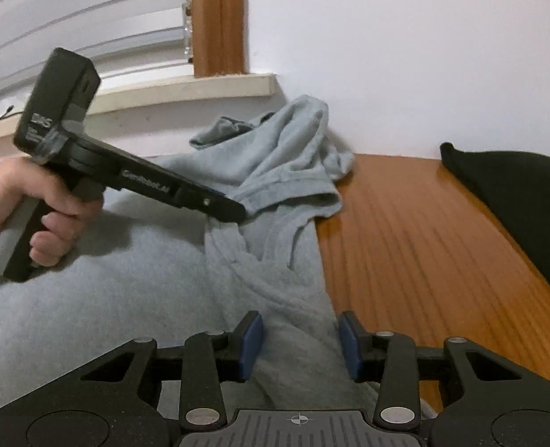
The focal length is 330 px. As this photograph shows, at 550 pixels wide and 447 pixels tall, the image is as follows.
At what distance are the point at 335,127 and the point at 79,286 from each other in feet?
1.261

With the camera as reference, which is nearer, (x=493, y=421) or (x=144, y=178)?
(x=493, y=421)

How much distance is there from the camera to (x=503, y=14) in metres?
0.325

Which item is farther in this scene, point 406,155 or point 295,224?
point 406,155

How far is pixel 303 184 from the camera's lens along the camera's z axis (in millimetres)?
298

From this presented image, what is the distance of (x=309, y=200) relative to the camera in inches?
11.98

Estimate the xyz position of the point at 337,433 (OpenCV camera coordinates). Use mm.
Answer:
(11, 39, 52)

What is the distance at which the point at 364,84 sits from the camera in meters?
0.426

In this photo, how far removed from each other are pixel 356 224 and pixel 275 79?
0.261m

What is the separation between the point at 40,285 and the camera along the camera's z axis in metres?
0.225

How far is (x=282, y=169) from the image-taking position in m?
0.308

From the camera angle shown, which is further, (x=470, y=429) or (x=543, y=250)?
(x=543, y=250)

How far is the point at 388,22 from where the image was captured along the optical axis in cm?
37.8

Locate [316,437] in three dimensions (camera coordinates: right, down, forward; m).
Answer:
(0.007, 0.040, 0.052)

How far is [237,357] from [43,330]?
18.9 cm

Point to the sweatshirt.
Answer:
(125, 281)

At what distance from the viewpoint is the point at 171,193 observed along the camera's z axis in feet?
0.719

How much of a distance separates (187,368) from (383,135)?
1.477 feet
